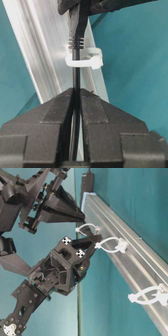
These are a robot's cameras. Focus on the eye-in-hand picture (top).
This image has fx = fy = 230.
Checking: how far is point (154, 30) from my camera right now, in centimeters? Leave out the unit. 24.7
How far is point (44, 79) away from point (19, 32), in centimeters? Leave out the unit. 4.3
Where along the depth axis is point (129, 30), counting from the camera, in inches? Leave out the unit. 9.3
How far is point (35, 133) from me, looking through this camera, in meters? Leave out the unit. 0.077
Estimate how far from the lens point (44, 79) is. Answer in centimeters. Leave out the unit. 19.2
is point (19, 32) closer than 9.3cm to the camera No
